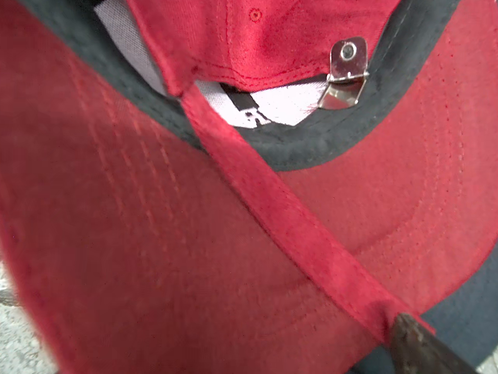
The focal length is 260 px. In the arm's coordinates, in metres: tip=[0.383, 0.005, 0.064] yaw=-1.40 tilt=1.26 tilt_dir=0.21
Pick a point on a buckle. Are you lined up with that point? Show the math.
Buckle: pixel (346, 71)
Where the gripper would land if it went straight down: (279, 368)
Gap right in the picture ≈ 0.038 m
Gap up in the picture ≈ 0.073 m
Picture right, in the arm's axes = (cos(yaw), sin(yaw)) = (cos(-1.40), sin(-1.40)) = (0.170, -0.985)
Picture up, in the arm's axes = (-sin(yaw), cos(yaw)) = (0.985, 0.170)
Move = gap right * picture right + gap up * picture up = 0.038 * (0.170, -0.985) + 0.073 * (0.985, 0.170) = (0.078, -0.025) m
New position = tip + move = (0.383, 0.005) + (0.078, -0.025) = (0.461, -0.020) m
Length of the move = sqrt(0.078^2 + (-0.025)^2) = 0.082 m
Lined up (within 0.02 m)? 0.082 >= 0.02, so no
